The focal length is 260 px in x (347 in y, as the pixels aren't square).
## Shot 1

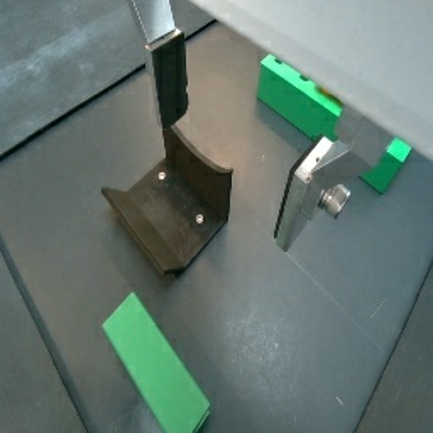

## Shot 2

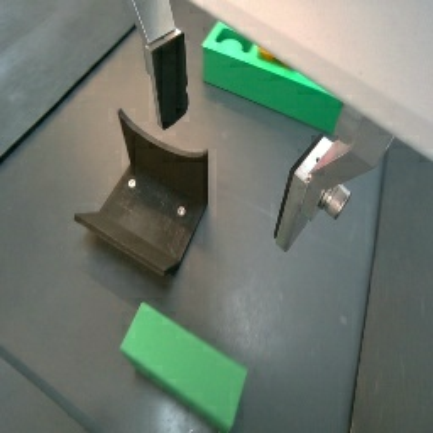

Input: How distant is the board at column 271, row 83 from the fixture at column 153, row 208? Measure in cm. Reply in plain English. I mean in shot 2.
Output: I'd say 23.6 cm.
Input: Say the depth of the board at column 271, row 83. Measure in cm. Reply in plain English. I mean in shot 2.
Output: 41.1 cm from the camera.
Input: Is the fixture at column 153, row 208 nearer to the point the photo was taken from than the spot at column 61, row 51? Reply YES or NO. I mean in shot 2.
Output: YES.
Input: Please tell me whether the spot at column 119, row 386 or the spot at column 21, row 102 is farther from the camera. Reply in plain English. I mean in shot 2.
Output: The spot at column 21, row 102 lies farther out.
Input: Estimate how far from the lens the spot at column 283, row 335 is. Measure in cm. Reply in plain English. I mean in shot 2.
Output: Roughly 28.2 cm.
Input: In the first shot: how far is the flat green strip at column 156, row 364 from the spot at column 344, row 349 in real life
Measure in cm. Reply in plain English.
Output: I'd say 19.8 cm.
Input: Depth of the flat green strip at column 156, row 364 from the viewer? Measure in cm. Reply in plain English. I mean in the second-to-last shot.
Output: 21.6 cm.
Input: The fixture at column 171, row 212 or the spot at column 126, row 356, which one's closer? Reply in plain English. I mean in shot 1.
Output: Closer: the spot at column 126, row 356
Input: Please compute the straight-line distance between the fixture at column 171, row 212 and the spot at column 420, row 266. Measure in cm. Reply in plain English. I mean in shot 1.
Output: My estimate is 31.4 cm.
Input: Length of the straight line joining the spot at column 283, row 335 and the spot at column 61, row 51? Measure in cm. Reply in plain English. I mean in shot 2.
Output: Looks like 47.3 cm.
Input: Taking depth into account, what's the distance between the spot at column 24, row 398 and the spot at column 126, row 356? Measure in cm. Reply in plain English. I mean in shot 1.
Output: Estimated: 9.8 cm.
